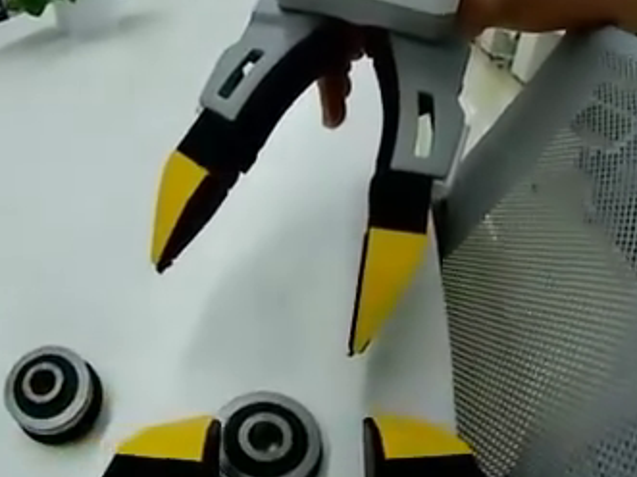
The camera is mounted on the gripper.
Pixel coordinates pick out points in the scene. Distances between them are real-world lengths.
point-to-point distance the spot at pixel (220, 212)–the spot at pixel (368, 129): 0.191m
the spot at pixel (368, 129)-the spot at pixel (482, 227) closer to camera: the spot at pixel (482, 227)
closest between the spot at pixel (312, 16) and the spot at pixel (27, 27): the spot at pixel (312, 16)
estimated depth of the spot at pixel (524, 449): 0.167m
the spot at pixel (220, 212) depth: 0.258m
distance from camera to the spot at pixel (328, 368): 0.183m
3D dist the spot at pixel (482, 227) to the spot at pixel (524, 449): 0.153m
